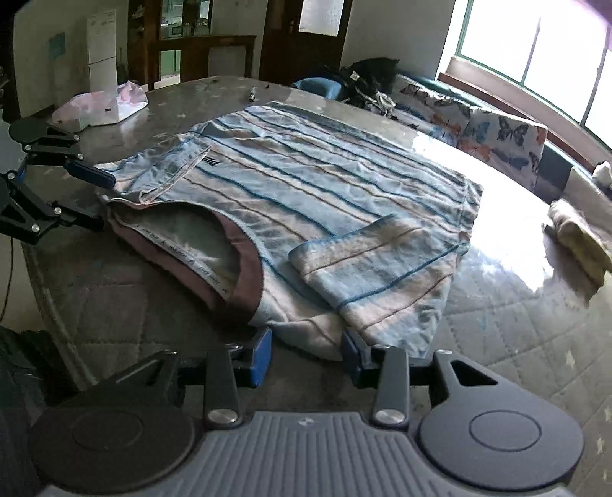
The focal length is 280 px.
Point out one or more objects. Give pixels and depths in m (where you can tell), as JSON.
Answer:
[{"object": "folded sleeve", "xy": [367, 275], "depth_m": 0.213}, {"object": "folded yellowish garment", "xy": [578, 233]}, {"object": "marker", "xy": [253, 94], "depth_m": 0.537}, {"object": "shirt", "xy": [325, 191], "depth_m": 0.295}]

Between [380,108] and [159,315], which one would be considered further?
[380,108]

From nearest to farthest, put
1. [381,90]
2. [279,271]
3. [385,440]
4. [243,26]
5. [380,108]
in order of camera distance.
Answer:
1. [385,440]
2. [279,271]
3. [380,108]
4. [381,90]
5. [243,26]

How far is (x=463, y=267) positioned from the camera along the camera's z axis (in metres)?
0.250

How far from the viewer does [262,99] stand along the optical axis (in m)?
0.543

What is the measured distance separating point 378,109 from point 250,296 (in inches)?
63.98

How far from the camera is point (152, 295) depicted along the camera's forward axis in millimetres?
179

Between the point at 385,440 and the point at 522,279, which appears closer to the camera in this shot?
the point at 385,440

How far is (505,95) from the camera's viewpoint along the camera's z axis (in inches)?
65.93

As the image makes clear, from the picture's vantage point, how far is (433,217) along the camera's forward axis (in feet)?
0.953

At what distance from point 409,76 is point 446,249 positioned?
199.2 cm

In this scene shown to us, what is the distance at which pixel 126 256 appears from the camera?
7.82 inches

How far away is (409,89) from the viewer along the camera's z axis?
1549 mm

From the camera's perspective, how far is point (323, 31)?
6.726 ft

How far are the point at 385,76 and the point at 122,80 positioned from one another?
4468mm

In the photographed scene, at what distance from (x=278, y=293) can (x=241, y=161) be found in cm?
20.3

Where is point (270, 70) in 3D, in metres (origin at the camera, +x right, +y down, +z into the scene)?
(-0.374, -1.978, 2.361)

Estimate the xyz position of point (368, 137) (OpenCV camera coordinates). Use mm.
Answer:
(104, -218, 441)
